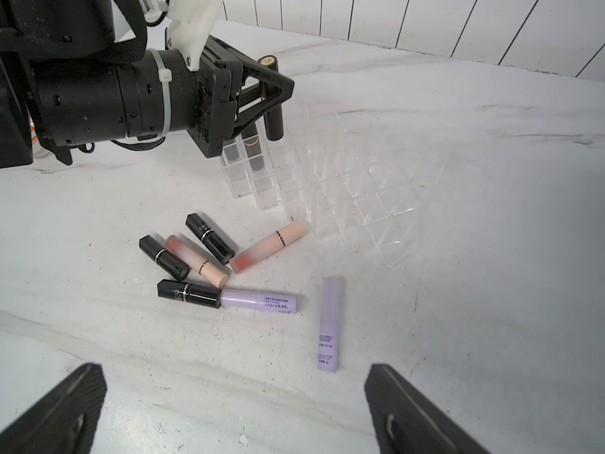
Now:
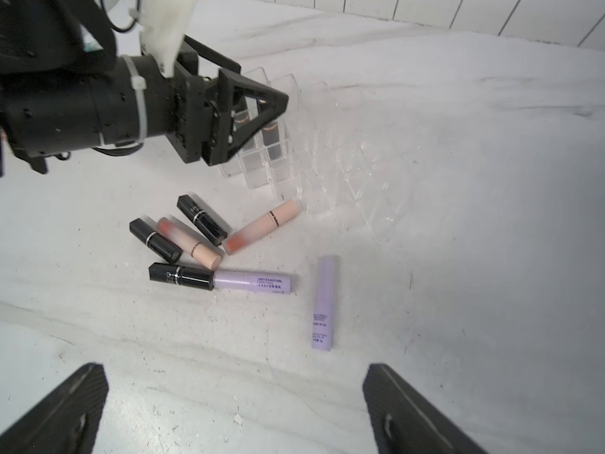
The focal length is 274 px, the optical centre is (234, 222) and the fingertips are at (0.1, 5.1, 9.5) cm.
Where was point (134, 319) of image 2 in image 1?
[142, 335]
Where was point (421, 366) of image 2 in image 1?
[427, 390]
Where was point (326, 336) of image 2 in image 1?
[332, 358]
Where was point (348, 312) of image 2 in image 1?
[354, 334]
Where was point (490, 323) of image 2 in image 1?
[495, 348]
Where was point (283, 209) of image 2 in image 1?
[289, 229]
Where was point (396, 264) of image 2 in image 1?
[401, 286]
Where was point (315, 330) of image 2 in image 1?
[321, 351]
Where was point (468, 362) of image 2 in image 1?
[474, 387]
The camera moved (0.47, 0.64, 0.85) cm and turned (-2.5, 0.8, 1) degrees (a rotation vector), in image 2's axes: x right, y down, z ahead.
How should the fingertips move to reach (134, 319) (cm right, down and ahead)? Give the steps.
Same point in image 1: (142, 335)
Lens distortion: small
With the camera's turn undone = (142, 335) rotated by (2.5, -0.8, -1) degrees = (141, 323)
Parallax in x = 141 - 134 = 7 px, too small to triangulate
Depth by eye ≈ 31.3 cm
Right of the camera ≈ -11.4 cm
Down from the camera ≈ 10.4 cm
Offset = (right, down, depth) - fingertips = (-11.4, 10.4, 31.3) - (0.1, 5.1, 9.5) = (-11.5, 5.3, 21.8) cm
Between the fingers? no
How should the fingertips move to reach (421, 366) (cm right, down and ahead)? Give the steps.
Same point in image 1: (427, 390)
Lens distortion: small
With the camera's turn undone = (427, 390) rotated by (2.5, -0.8, -1) degrees = (419, 369)
Parallax in y = 369 - 366 = 3 px, too small to triangulate
Depth by eye ≈ 23.3 cm
Right of the camera ≈ 16.0 cm
Down from the camera ≈ 11.4 cm
Offset = (right, down, depth) - fingertips = (16.0, 11.4, 23.3) - (0.1, 5.1, 9.5) = (15.9, 6.3, 13.8) cm
Between the fingers? no
